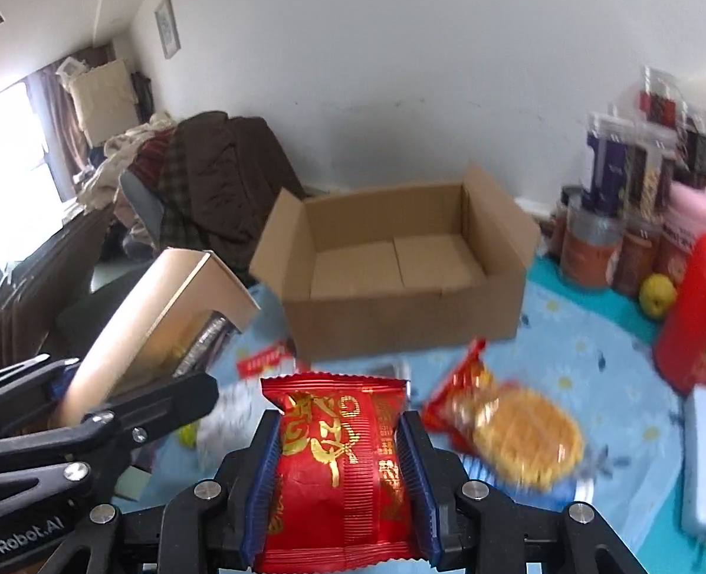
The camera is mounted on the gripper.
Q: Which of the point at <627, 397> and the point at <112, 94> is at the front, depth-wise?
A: The point at <627, 397>
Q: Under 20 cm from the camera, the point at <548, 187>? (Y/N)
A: N
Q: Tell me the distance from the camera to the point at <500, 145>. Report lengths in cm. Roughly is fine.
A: 62 cm
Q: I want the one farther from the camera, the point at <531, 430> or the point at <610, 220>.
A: The point at <610, 220>
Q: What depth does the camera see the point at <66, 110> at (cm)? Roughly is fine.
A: 209 cm
